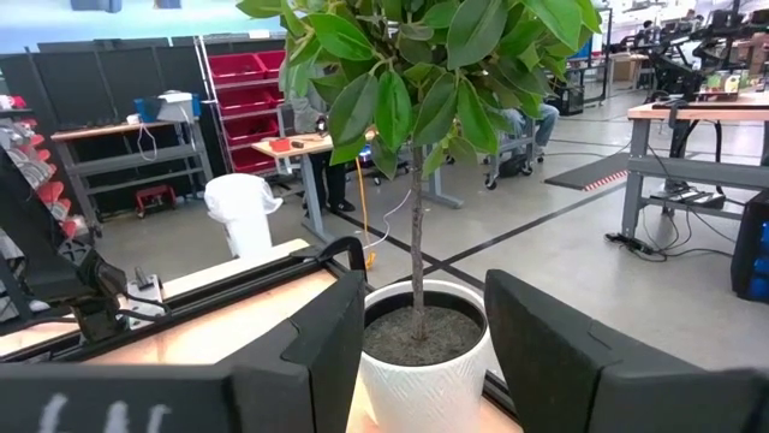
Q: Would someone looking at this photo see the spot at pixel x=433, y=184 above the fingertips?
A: Yes.
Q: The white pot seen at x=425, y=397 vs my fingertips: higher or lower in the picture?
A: Lower.
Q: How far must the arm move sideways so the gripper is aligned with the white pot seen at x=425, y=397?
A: 2.0 cm right.
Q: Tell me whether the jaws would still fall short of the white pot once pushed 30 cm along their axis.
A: No.
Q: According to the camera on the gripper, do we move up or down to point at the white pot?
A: Down.
